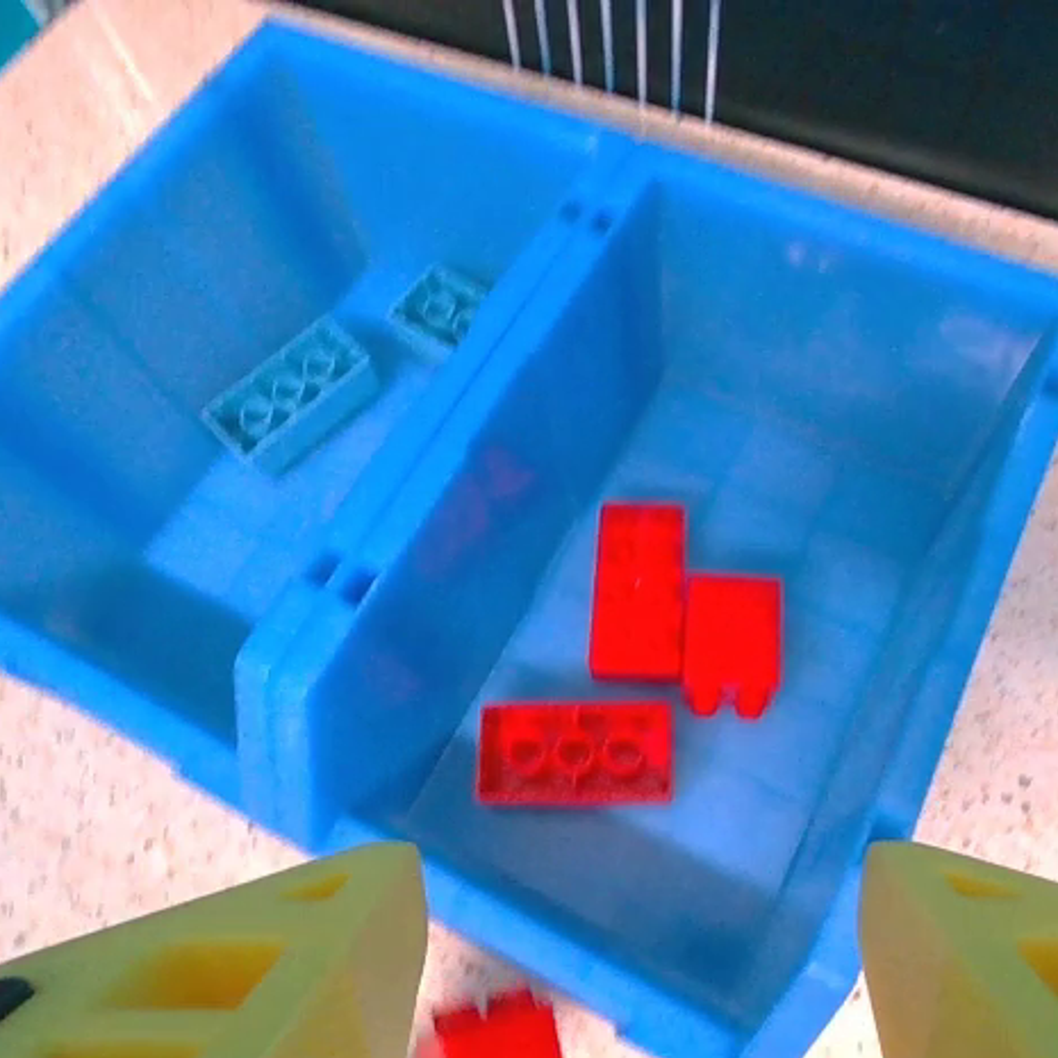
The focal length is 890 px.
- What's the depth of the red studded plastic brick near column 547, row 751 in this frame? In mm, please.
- 296 mm.
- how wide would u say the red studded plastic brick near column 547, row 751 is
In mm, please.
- 33 mm.
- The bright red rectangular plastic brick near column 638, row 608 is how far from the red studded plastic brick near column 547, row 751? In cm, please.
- 5.8 cm.
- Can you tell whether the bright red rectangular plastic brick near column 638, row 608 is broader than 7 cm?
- No.
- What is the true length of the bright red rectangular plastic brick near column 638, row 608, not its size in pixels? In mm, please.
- 65 mm.
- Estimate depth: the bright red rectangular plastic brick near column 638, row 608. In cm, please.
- 31.3 cm.
